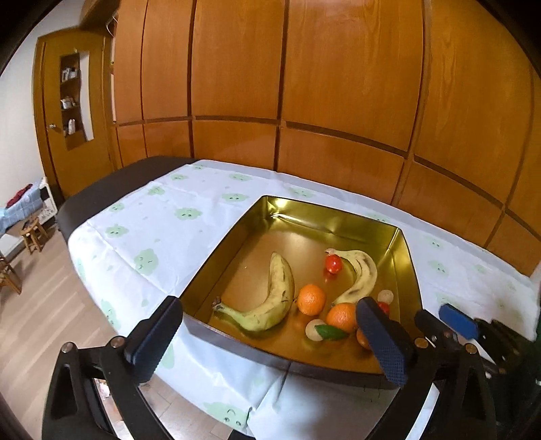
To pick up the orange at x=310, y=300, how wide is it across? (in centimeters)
3.5 cm
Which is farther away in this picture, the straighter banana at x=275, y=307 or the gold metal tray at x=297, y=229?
the gold metal tray
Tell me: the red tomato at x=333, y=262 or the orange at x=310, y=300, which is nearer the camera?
the orange
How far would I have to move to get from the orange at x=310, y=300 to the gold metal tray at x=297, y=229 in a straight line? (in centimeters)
17.8 cm
